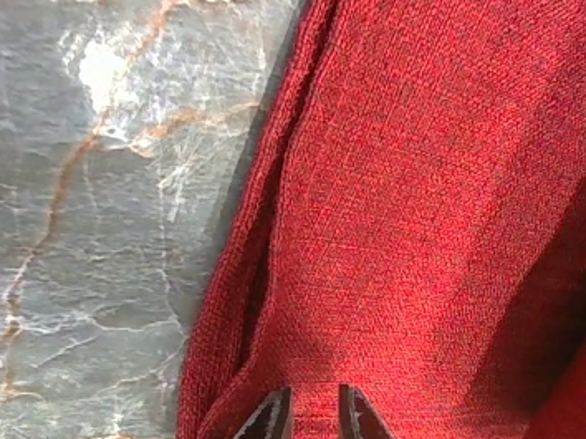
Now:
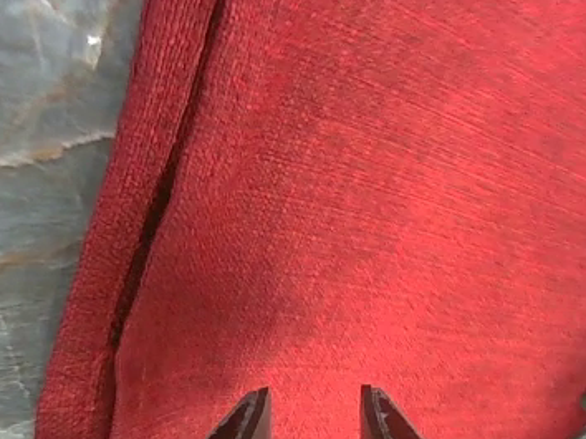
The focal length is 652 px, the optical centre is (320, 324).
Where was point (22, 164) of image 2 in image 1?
[218, 1]
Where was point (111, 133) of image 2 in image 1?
out of view
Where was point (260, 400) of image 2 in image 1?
on the gripper
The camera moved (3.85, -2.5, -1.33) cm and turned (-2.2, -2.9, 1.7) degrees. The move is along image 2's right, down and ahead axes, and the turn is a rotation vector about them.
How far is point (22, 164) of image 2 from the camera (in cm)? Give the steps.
Match in image 1: (218, 1)
Lens distortion: small
With the camera's turn undone = (218, 1) rotated by (2.2, 2.9, -1.7) degrees = (240, -26)
Shift in x = 240 - 22 = 218 px
Pixels from centre = 240 - 320 = -80 px
Depth = (focal length × move right - pixels from centre × move ahead) / shift = (652 × 3.85 - (-80) × (-1.33)) / 218 = (2510.2 - 106.4) / 218 = 2403.8 / 218 = 11.0 cm
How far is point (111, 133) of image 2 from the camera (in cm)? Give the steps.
Match in image 1: out of view, so can't triangulate
Depth by eye ≈ 11.5 cm
